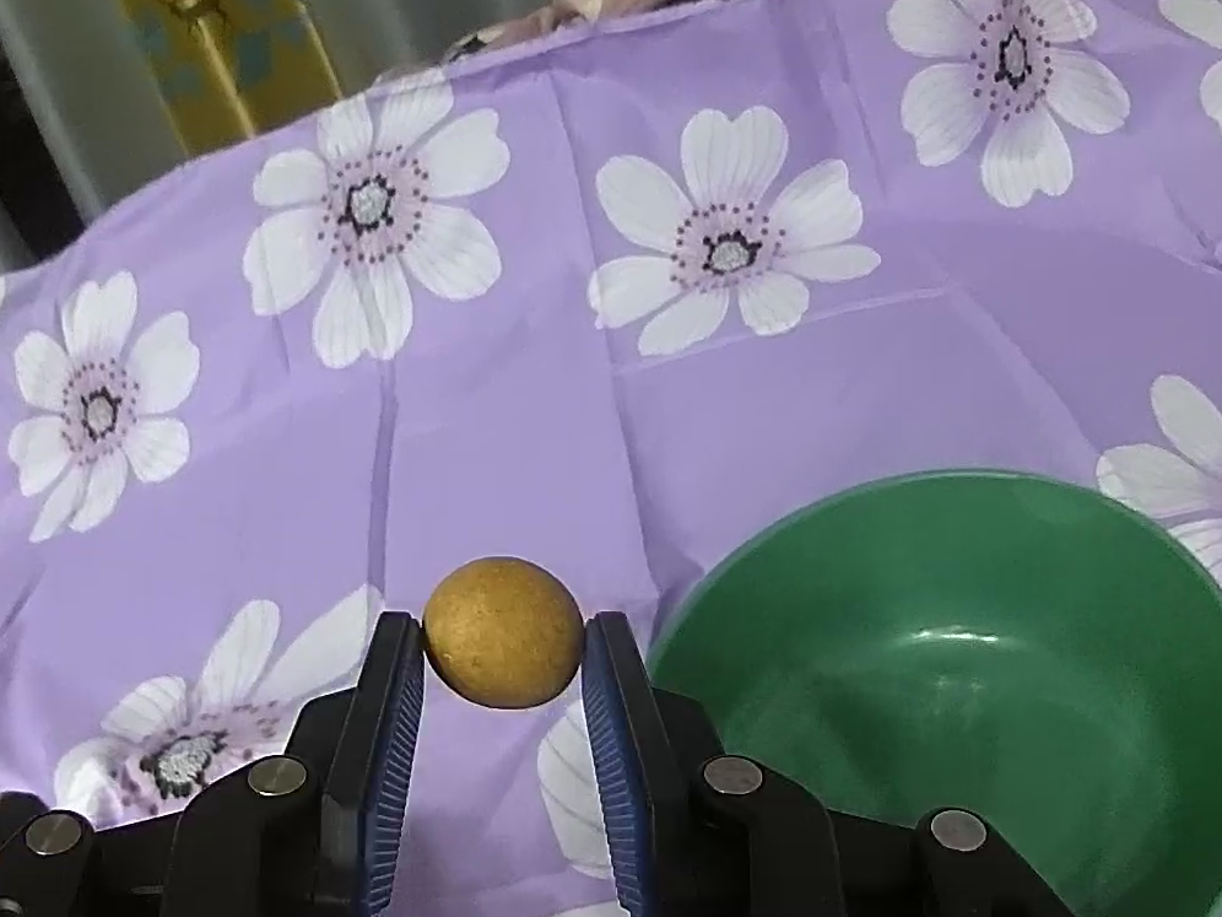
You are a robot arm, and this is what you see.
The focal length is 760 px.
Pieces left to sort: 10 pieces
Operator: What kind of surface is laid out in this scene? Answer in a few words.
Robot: A purple floral cloth
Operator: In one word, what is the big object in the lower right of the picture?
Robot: Bowl
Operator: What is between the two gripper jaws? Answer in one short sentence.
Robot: A round yellowish-brown object is between the gripper jaws.
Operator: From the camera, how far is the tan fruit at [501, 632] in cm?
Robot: 11 cm
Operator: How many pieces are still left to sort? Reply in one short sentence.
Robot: There are 10 pieces left to sort.
